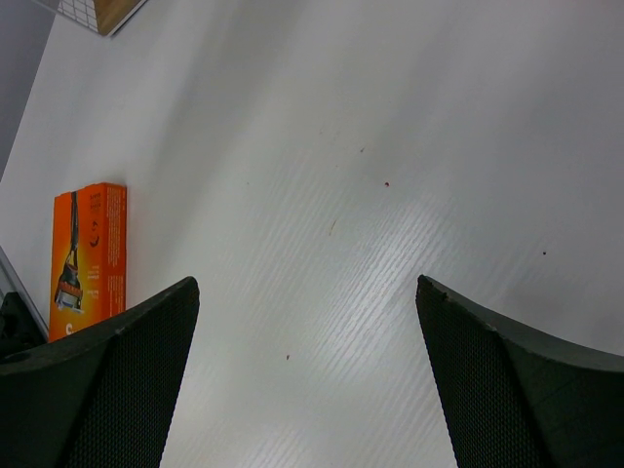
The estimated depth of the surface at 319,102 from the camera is 27.2 centimetres.
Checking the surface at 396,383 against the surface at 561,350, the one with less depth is the surface at 561,350.
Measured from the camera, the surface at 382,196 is 24.1 centimetres away.
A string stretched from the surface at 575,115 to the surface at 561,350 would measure 16.2 centimetres.
